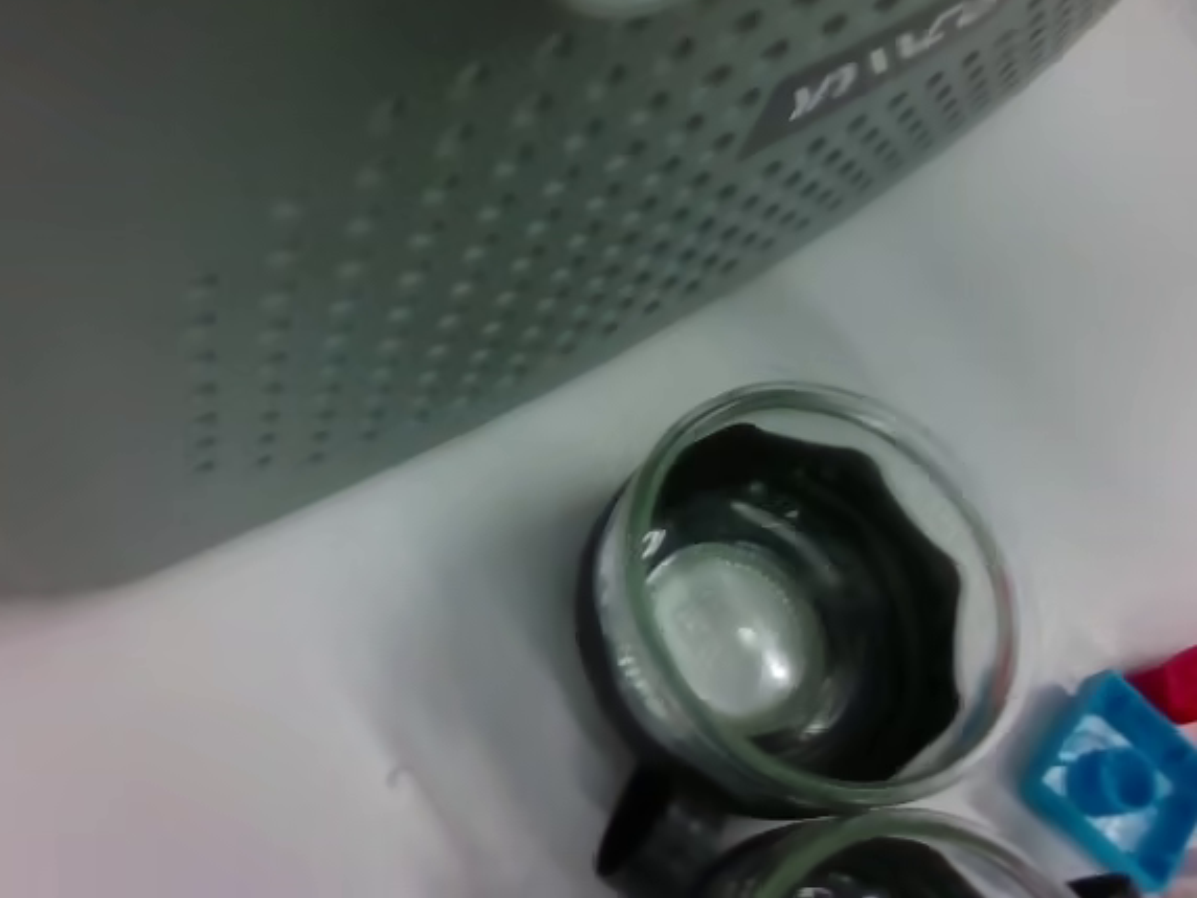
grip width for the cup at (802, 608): 0.08 metres
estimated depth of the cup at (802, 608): 0.27 metres
